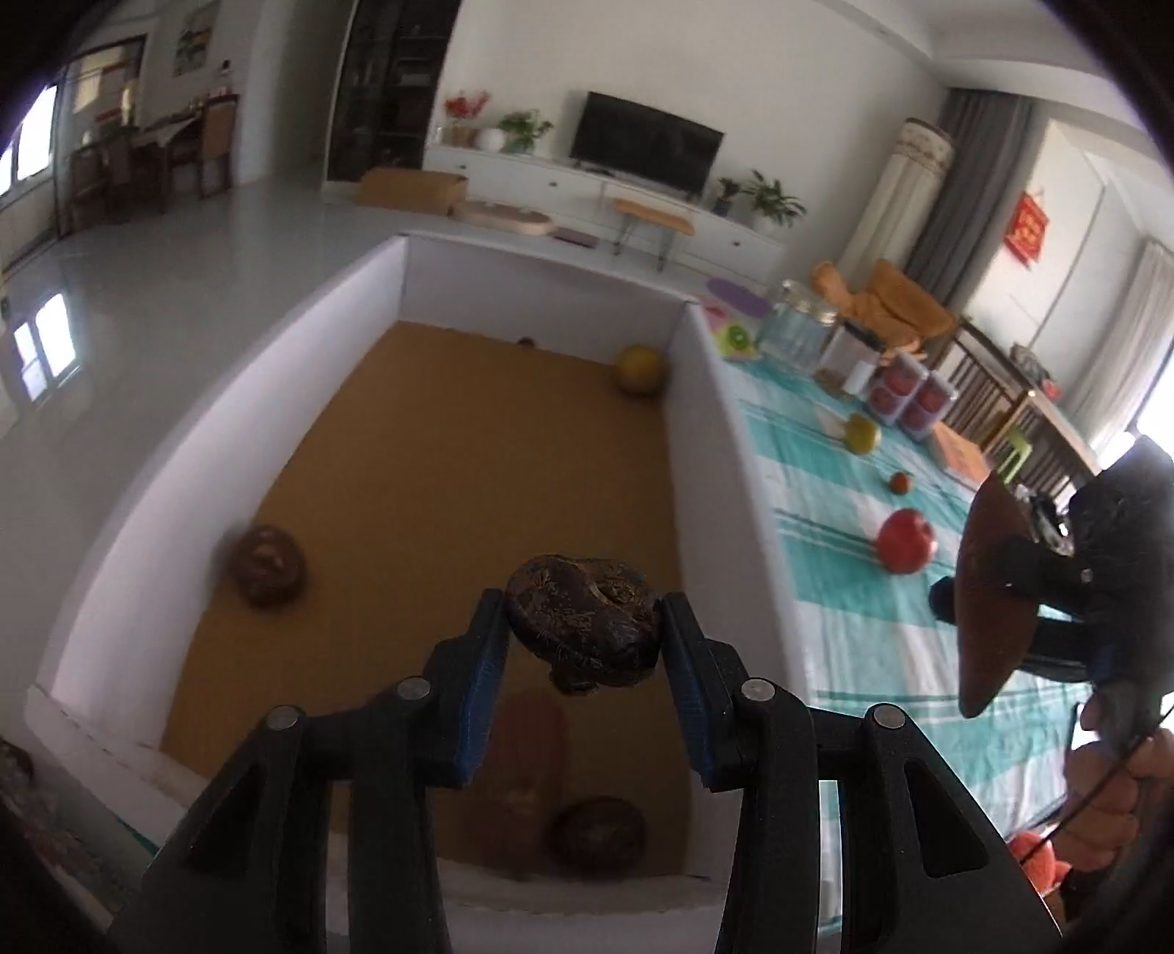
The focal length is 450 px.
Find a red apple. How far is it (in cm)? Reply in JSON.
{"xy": [907, 541], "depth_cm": 35.1}
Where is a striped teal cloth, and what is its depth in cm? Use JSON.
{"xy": [874, 643], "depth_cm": 31.1}
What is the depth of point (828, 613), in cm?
32.1
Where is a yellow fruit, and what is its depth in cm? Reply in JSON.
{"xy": [862, 435], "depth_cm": 49.5}
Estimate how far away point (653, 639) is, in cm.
10.1
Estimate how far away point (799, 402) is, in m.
0.56
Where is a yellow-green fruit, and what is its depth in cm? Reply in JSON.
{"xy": [642, 372], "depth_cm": 40.9}
